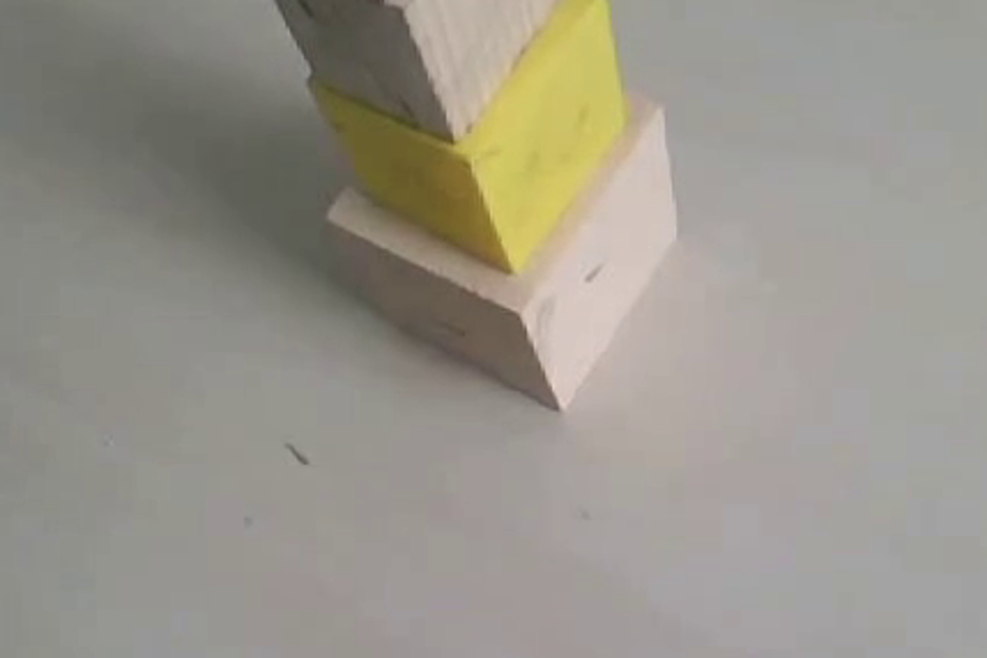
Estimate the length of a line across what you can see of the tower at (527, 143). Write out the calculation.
Actual span ≈ 10.5 cm
Opposite edges: (339, 198), (655, 106)
Span in the image = sqrt((655 - 339)^2 + (198 - 106)^2) = 329 px
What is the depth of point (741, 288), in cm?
41.2
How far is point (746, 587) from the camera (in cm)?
37.7
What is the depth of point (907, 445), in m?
0.376
